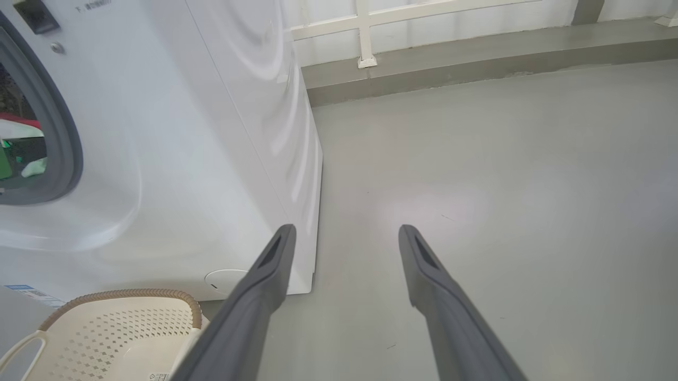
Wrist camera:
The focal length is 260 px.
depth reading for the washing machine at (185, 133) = 22 centimetres
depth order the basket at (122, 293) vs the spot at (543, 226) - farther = the spot at (543, 226)
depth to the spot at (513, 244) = 48 centimetres
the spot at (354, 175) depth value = 70 centimetres
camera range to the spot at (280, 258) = 9 centimetres
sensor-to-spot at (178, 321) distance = 44 centimetres
